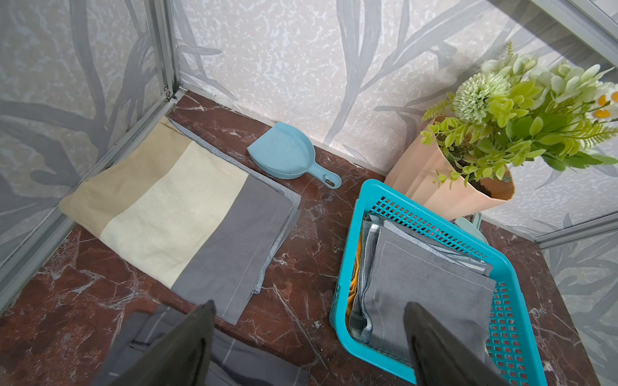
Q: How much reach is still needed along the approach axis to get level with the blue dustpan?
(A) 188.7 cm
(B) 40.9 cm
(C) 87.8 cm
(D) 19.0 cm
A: B
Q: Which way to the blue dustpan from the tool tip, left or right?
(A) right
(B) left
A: B
